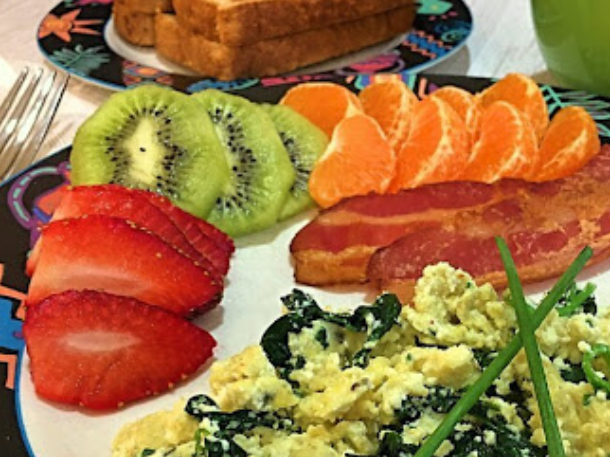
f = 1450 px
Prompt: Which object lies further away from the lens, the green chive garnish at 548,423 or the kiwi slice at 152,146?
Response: kiwi slice

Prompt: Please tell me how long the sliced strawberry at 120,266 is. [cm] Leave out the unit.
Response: 4.9

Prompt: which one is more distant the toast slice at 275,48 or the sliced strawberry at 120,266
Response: toast slice

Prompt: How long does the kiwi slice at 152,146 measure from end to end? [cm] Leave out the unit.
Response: 4.6

